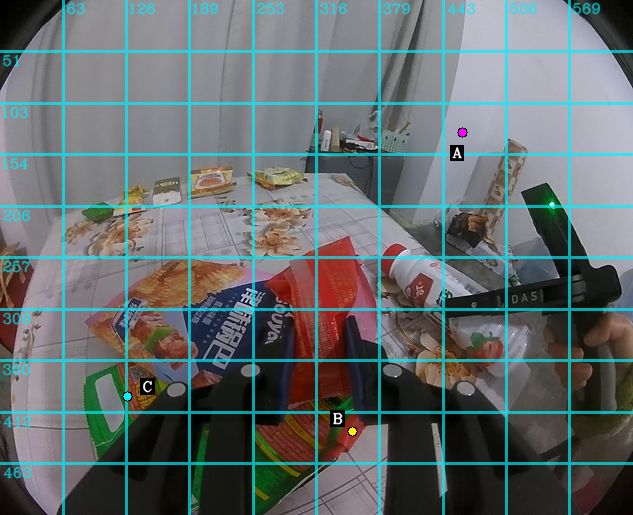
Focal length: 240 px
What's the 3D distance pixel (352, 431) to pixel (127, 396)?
16.5 centimetres.
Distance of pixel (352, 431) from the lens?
12.9 centimetres.
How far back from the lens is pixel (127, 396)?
12.1 centimetres.
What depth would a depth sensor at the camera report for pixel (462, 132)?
111.7 centimetres.
